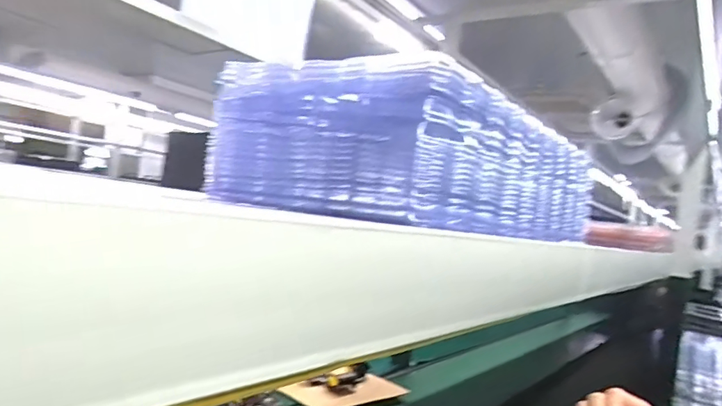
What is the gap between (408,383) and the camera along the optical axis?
1.592 m

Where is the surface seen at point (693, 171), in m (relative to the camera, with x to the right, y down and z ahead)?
(0.874, -0.083, 1.333)

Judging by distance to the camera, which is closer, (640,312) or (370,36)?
(640,312)

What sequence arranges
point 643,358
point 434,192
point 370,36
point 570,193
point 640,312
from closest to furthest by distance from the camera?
1. point 434,192
2. point 570,193
3. point 643,358
4. point 640,312
5. point 370,36

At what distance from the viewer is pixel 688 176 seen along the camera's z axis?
1.379 meters

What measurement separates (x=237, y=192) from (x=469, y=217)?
178mm

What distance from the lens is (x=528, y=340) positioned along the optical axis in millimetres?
1584

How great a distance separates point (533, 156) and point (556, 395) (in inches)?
44.02

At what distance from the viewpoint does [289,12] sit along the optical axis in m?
1.143

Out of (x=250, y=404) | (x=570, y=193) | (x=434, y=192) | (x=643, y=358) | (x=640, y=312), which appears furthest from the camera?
(x=640, y=312)

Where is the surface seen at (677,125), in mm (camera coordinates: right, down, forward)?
(1569, -385, 2515)

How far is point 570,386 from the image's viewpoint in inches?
51.71

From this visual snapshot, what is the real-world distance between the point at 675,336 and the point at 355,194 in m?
1.144

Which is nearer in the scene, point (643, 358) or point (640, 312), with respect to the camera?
point (643, 358)

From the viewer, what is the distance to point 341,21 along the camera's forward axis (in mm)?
1711

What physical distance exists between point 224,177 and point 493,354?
1424 mm

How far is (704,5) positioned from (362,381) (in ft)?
3.620

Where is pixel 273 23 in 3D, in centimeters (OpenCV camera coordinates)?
(-19.8, -40.8, 114.9)

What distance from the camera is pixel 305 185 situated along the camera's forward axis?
0.352 metres

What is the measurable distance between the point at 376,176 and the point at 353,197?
0.070 ft

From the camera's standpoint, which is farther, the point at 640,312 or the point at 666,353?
the point at 640,312

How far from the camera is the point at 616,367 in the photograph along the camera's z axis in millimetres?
1255

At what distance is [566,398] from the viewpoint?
1.313 meters
